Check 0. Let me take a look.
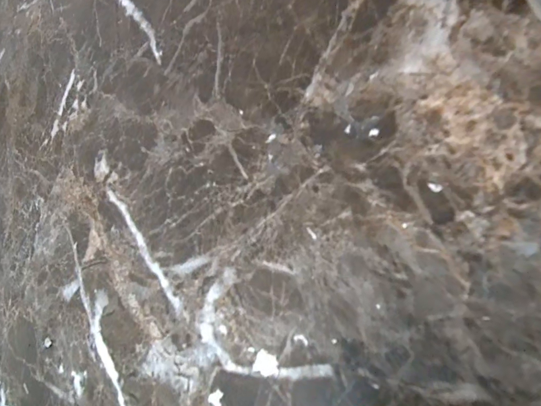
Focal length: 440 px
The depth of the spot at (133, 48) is nine inches.
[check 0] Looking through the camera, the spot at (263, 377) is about five inches away.
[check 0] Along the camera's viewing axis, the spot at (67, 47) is twelve inches out.
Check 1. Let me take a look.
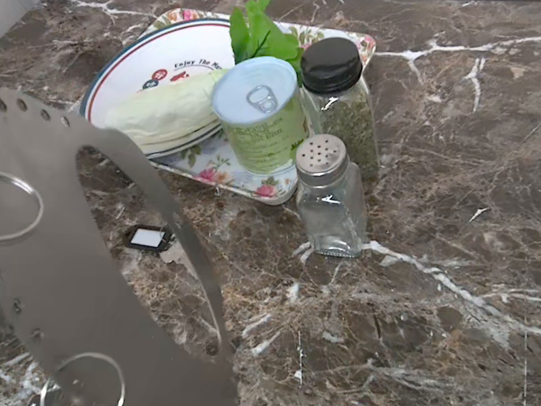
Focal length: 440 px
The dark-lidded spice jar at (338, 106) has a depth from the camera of twelve inches.
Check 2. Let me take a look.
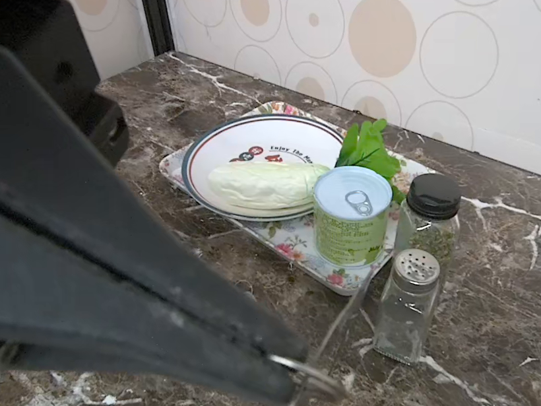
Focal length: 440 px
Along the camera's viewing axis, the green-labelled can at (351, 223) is fifteen inches out.
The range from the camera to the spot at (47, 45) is four inches.
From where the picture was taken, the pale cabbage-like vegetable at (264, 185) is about eighteen inches away.
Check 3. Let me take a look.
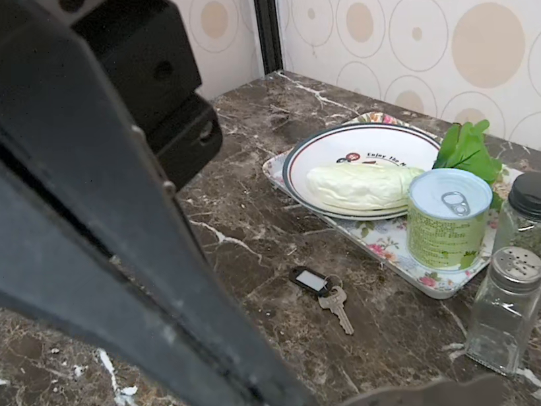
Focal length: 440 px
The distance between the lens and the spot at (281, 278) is seventeen inches.
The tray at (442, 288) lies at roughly fifteen inches from the camera.
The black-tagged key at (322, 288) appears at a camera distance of sixteen inches.
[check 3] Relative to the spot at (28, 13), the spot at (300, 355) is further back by eleven inches.
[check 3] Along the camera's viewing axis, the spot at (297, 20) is thirty-three inches out.
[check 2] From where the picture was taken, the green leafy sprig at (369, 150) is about seventeen inches away.
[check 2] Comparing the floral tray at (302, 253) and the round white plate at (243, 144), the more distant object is the round white plate.
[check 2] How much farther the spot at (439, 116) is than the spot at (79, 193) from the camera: twenty-one inches.
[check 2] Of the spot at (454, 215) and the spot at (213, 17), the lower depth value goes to the spot at (454, 215).
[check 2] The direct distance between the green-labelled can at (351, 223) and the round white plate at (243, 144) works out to nine inches.
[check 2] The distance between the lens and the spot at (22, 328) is three inches.
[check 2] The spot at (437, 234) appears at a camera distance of fourteen inches.
